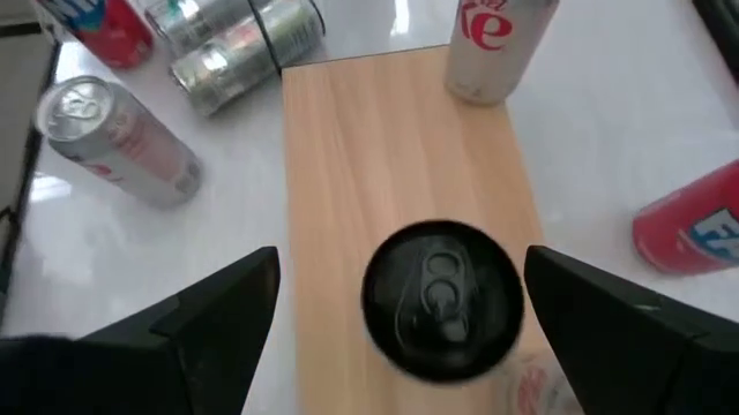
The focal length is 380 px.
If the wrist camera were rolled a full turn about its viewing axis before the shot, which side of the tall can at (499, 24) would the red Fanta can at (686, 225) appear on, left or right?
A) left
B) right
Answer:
B)
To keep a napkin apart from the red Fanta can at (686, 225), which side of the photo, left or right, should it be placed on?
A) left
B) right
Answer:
A)
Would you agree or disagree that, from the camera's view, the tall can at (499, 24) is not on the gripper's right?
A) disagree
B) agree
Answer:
A)
